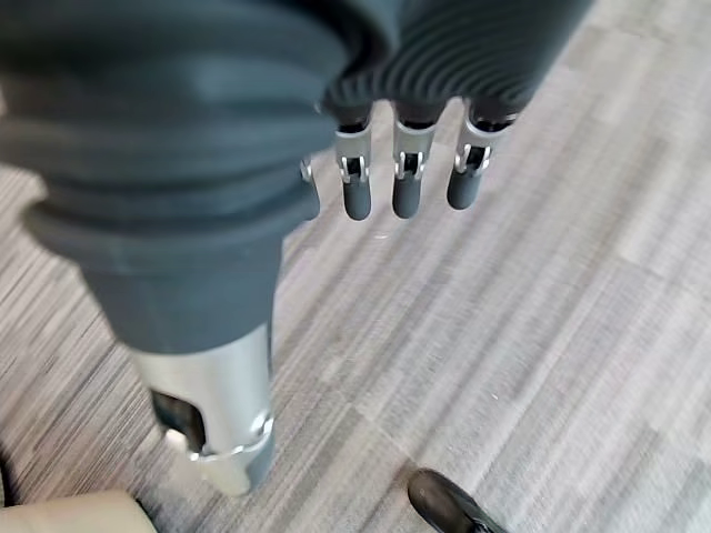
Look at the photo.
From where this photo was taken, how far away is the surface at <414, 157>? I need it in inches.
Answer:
roughly 6.4 inches
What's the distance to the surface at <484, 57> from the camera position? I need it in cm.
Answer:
roughly 6.6 centimeters
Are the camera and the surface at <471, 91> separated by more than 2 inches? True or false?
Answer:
true
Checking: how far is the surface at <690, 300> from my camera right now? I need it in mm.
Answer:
roughly 541 millimeters
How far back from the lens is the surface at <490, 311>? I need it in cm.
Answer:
roughly 60.0 centimeters
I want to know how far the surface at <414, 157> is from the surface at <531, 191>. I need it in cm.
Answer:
roughly 58.5 centimeters
